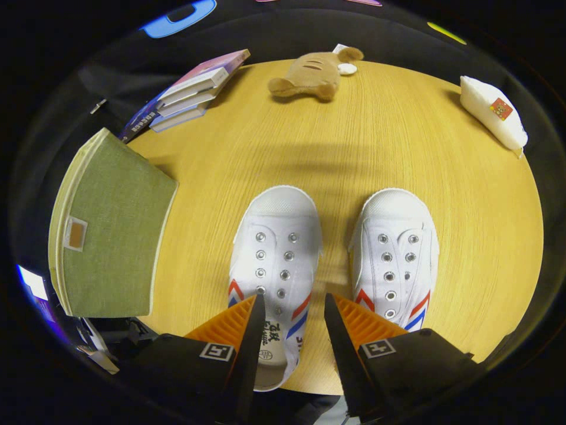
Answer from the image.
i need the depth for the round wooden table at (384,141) Around 22.6 centimeters.
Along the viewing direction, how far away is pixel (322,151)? Around 24.8 centimeters.
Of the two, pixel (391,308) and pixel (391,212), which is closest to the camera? Pixel (391,308).
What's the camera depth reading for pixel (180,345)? Around 6.2 centimeters.
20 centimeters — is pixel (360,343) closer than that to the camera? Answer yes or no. Yes.
